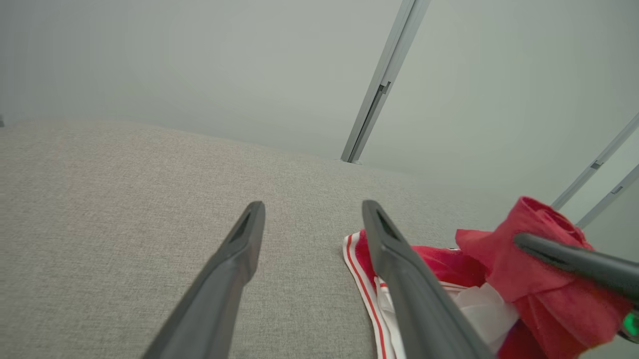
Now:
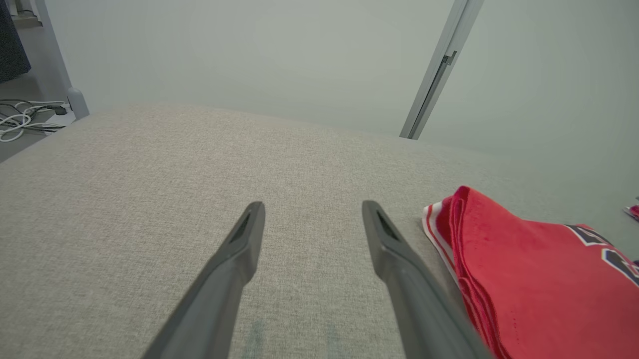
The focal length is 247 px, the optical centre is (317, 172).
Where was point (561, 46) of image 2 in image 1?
[477, 83]
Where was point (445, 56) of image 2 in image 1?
[381, 85]
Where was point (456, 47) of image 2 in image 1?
[390, 78]
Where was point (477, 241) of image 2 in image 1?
hidden
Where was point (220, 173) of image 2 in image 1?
[141, 204]
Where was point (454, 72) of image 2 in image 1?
[389, 100]
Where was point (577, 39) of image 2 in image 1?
[490, 78]
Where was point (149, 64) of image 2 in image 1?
[75, 71]
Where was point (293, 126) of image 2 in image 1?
[230, 149]
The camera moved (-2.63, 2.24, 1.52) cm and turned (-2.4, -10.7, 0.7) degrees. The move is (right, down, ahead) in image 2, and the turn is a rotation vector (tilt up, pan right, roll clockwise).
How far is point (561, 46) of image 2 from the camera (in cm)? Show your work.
Match in image 1: (477, 83)
Lens distortion: too large to triangulate
Estimated depth ≈ 56.9 cm
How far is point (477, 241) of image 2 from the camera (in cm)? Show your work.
Match in image 1: hidden, so can't triangulate
Estimated depth ≈ 19.3 cm
